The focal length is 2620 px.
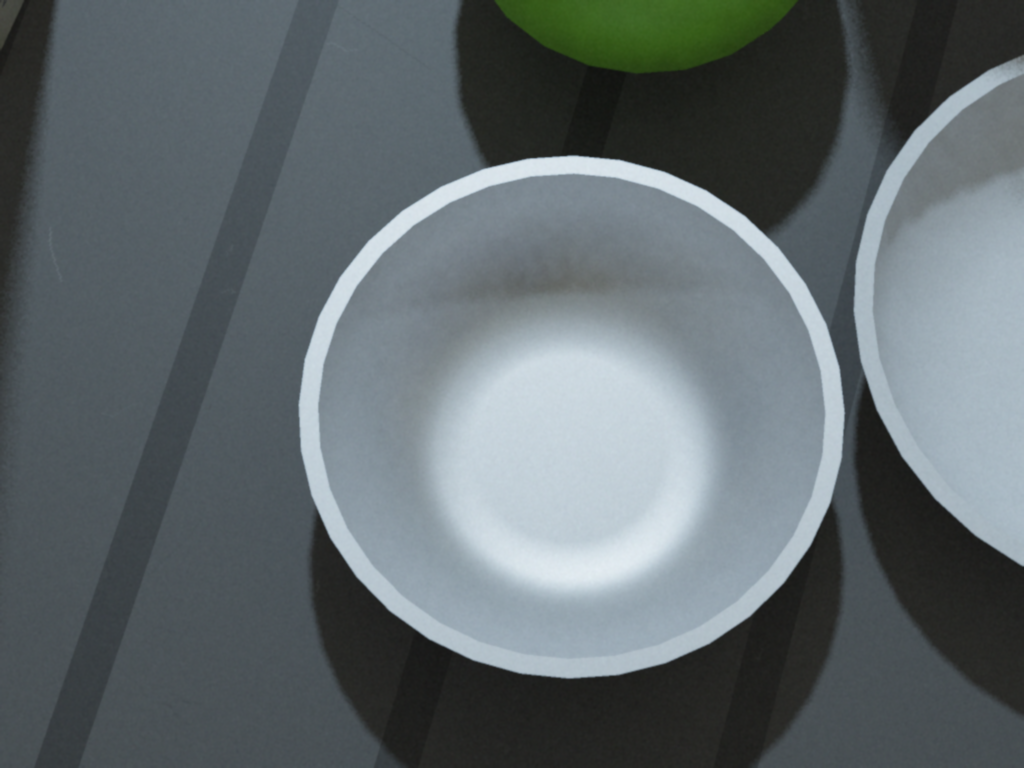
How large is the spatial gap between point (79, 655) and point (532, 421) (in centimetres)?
8.5

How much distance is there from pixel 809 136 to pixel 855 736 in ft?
0.35

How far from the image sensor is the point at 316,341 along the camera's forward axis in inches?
16.66

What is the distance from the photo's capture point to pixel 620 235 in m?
0.44

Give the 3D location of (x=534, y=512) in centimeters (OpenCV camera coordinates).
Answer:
(0.4, 2.1, 43.8)

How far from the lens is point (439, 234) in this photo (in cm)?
43.5

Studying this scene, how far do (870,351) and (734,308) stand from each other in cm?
2.6

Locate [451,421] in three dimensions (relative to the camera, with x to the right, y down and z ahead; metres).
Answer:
(-0.010, 0.006, 0.442)

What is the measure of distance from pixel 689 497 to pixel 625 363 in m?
0.03

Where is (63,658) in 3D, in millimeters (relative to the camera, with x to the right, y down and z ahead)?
(-74, 46, 434)

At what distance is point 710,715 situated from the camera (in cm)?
43.1

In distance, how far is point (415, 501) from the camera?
1.429 ft

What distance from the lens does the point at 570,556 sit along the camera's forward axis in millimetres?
435

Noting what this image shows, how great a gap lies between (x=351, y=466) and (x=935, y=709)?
0.342ft

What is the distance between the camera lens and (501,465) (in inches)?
17.33

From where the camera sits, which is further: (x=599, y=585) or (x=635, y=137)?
(x=635, y=137)

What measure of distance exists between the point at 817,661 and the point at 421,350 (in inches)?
3.31

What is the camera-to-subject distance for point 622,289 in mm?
446

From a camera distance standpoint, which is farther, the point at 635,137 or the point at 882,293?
the point at 635,137

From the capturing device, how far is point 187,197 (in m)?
0.46
